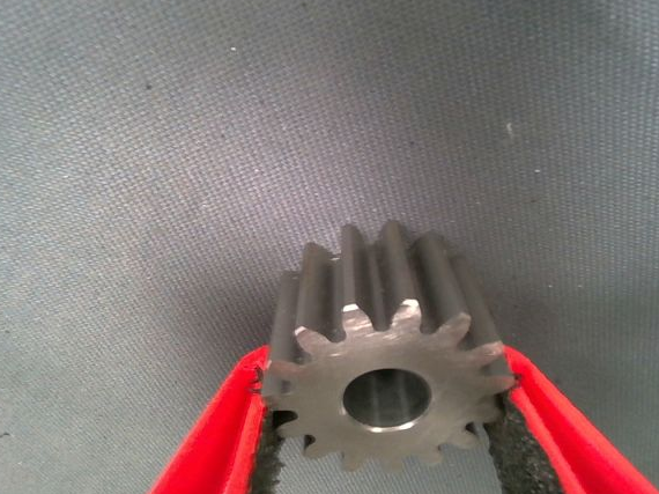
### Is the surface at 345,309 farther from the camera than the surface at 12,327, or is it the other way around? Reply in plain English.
Of the surface at 345,309 and the surface at 12,327, the one sitting further away is the surface at 12,327.

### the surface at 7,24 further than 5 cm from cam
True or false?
true

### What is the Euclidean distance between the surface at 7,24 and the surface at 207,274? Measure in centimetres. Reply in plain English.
The surface at 207,274 lies at a distance from the surface at 7,24 of about 5.0 cm.

